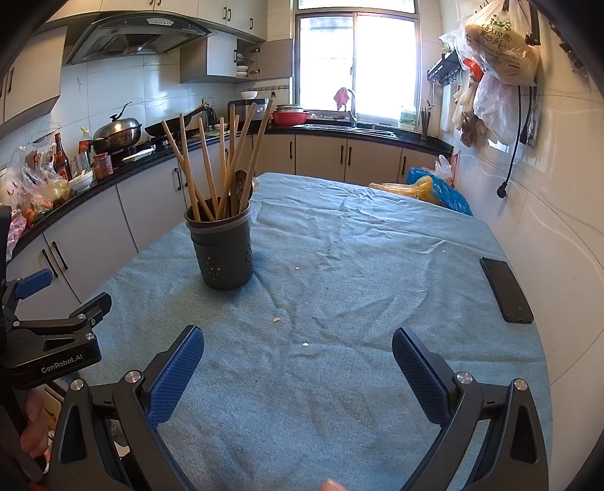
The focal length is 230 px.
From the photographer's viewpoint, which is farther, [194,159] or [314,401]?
[194,159]

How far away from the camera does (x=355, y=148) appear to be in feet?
4.585

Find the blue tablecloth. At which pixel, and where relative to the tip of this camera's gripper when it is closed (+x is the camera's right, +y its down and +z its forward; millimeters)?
[340,416], offset (37, 102, 41)

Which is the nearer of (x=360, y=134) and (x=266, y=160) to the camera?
(x=360, y=134)

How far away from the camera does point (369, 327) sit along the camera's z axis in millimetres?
253

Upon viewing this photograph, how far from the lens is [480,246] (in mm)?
404

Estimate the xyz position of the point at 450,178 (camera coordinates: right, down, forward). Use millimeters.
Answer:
(869, -472, 1053)

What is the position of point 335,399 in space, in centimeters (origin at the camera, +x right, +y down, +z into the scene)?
(3.4, 12.7, 18.4)

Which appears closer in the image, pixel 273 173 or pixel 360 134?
pixel 273 173

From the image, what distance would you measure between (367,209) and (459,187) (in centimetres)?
92.8

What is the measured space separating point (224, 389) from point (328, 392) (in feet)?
0.319

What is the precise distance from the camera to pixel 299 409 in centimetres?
17.6

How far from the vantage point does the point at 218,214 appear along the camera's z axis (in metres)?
0.284

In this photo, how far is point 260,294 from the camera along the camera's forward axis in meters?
0.294

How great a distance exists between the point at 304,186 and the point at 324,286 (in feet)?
1.287

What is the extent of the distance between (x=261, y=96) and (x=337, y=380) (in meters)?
2.423

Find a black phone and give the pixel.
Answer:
(506, 289)

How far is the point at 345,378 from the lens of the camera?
7.96 inches

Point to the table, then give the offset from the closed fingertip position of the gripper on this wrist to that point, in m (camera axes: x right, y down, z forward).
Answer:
(339, 270), offset (0.060, -0.022, 0.206)

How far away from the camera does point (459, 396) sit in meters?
0.051
